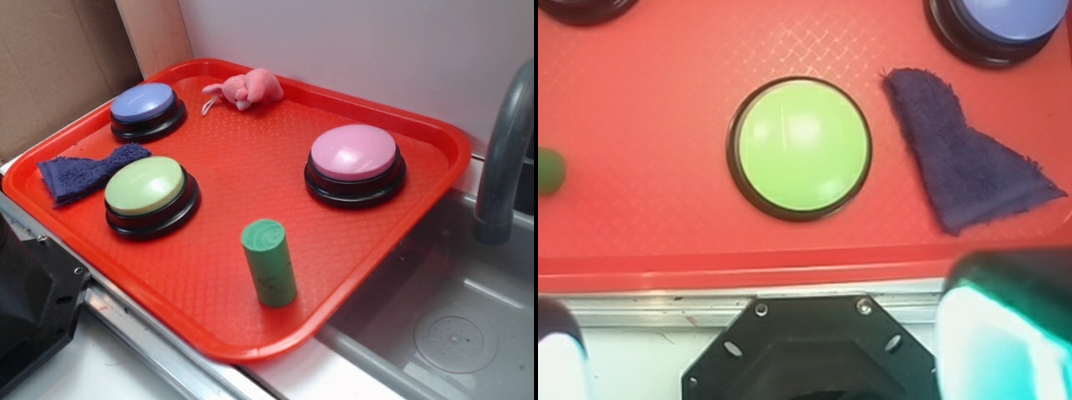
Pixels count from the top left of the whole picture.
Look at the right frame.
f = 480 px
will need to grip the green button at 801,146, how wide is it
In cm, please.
7.9 cm.

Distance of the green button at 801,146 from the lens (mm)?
260 mm.

